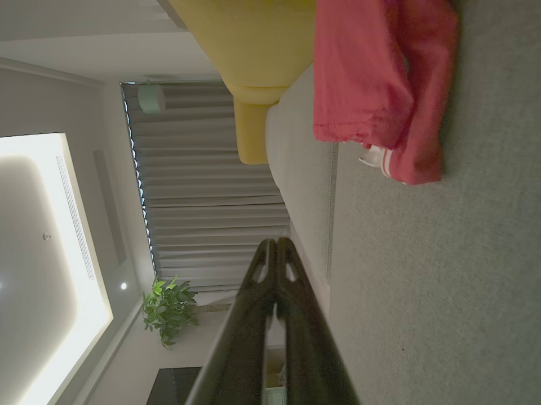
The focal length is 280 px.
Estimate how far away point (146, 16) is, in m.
1.482
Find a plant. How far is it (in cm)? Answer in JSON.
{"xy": [169, 302], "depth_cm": 334.3}
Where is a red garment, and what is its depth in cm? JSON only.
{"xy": [379, 104], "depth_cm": 17.5}
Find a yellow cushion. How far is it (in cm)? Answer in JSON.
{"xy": [252, 32], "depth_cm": 57.4}
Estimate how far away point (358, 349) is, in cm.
29.9
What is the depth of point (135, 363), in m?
3.058
